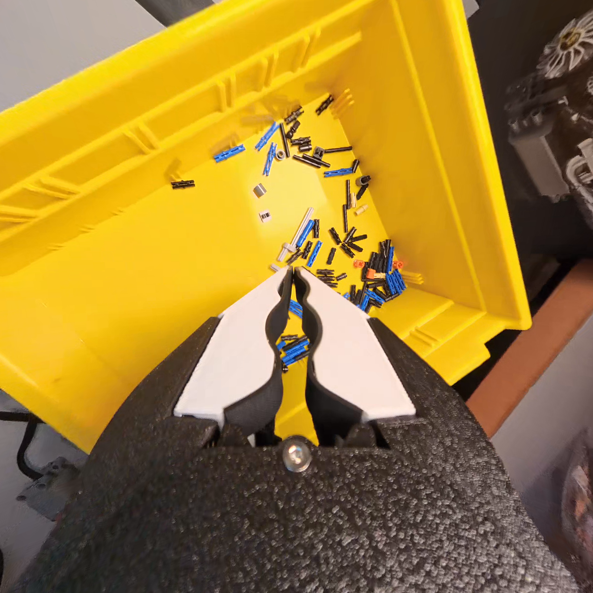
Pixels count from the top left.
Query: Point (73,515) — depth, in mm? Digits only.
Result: 47
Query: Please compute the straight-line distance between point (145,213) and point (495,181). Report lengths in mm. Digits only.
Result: 220
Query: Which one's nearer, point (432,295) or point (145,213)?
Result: point (145,213)
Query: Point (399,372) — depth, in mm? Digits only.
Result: 75
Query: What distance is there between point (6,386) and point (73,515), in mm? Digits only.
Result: 158
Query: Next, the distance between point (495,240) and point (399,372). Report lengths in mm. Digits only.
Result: 125
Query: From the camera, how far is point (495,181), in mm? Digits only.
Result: 131
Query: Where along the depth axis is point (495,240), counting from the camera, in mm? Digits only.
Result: 146
